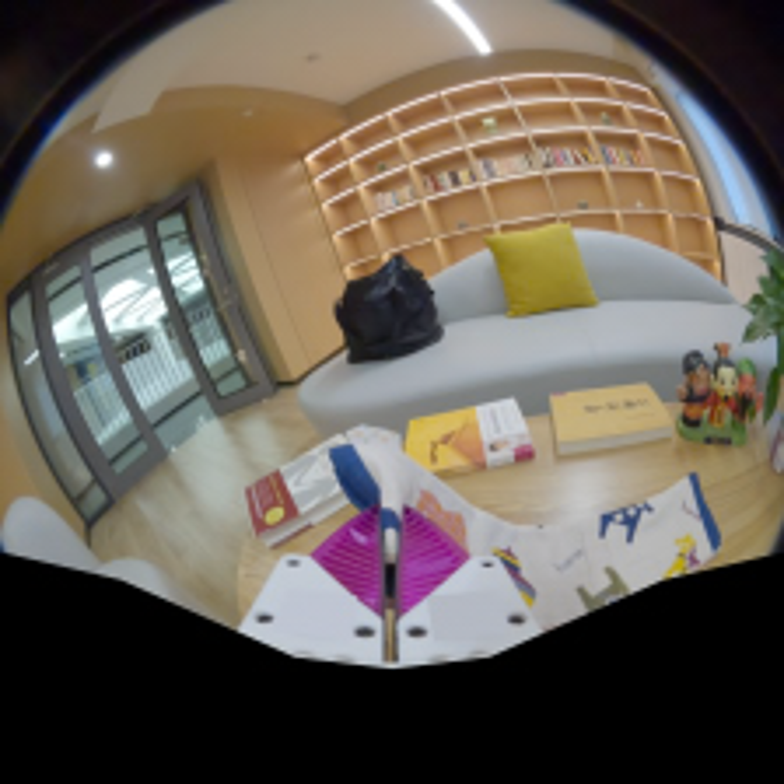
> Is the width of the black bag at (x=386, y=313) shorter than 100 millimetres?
Nope.
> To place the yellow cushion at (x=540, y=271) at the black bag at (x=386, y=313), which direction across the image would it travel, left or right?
Left.
